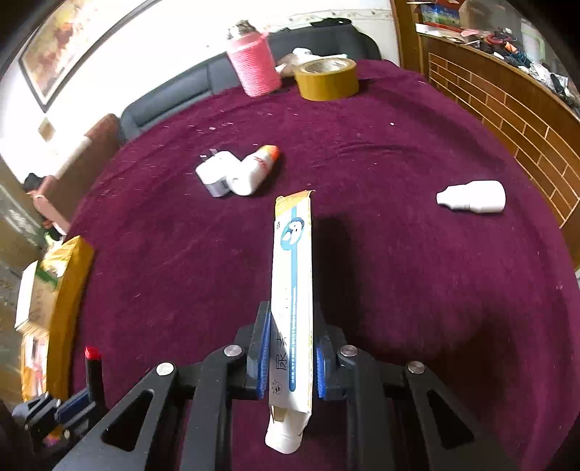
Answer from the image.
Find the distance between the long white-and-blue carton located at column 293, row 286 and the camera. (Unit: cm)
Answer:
10.4cm.
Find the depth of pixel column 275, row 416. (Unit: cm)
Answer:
8.3cm.
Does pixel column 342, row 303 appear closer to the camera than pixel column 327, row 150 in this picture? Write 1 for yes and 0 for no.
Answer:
1
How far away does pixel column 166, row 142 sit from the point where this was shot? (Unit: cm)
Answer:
39.1cm.
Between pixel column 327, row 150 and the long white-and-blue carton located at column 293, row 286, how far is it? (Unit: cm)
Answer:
17.7cm.
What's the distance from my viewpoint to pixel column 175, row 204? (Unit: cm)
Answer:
24.8cm.
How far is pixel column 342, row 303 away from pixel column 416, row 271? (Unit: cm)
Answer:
5.6cm.
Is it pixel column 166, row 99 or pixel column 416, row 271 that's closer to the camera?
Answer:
Pixel column 416, row 271.
